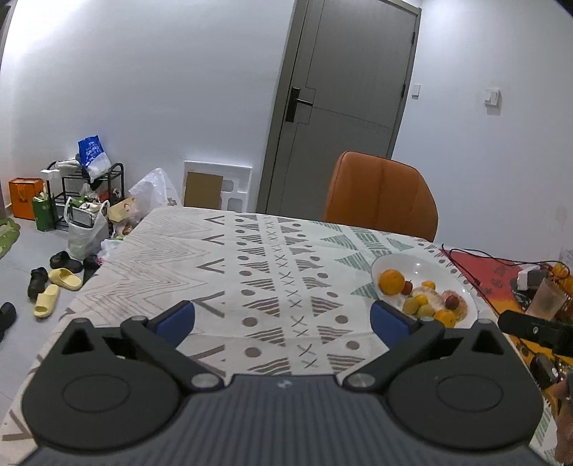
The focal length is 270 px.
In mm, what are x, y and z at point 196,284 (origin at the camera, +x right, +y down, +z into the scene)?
(-121, 61, 350)

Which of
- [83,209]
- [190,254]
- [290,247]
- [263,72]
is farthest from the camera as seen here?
[263,72]

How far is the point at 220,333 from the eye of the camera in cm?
28.9

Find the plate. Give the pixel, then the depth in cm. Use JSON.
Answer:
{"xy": [423, 264], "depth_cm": 46.3}

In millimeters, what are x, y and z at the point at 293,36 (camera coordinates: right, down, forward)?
(57, -1288, 1332)

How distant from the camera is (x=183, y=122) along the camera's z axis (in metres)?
1.533

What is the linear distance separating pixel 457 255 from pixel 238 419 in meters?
0.788

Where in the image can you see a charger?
(528,280)

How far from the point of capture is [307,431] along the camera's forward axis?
4.3 centimetres

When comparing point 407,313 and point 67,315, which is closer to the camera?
point 67,315

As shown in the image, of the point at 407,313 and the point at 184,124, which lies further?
the point at 184,124

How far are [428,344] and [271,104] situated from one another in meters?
1.729

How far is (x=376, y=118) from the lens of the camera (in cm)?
163.9

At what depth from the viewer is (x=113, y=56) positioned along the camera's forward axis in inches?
47.29

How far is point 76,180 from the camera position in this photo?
145.7cm

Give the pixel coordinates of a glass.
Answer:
[546, 299]

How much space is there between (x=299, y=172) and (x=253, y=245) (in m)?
1.387

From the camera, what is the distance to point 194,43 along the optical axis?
1.284 meters

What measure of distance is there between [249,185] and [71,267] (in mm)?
1294

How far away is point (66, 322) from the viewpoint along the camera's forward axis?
0.225 metres
